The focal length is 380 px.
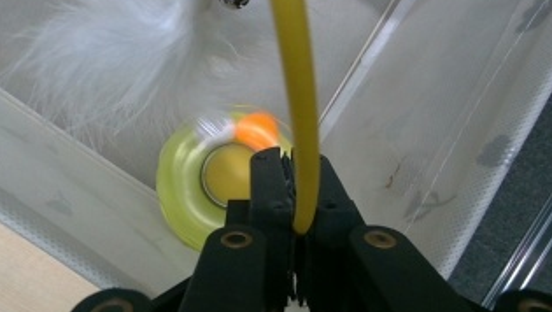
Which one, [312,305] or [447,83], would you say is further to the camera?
[447,83]

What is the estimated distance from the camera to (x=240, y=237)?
0.076 metres

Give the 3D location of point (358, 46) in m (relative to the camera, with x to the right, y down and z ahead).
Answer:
(0.066, -0.088, 0.311)

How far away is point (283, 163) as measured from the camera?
11.5cm

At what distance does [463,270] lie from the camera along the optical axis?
1053 millimetres

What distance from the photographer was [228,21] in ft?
0.956

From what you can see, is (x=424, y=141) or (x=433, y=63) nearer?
(x=424, y=141)

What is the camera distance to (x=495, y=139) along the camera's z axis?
124 mm

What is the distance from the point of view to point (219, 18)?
29.0 cm

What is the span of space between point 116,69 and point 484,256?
1.089 metres

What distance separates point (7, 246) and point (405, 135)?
0.934 feet

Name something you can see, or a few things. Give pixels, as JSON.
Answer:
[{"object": "yellow rod", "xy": [293, 78]}]

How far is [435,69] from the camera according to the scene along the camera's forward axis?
197 millimetres

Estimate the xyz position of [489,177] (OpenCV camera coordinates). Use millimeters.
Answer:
(64, 7, 118)

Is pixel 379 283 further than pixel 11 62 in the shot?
No

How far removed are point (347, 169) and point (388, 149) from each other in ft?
0.123

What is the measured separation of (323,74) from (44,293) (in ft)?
0.893

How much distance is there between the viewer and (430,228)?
128 mm
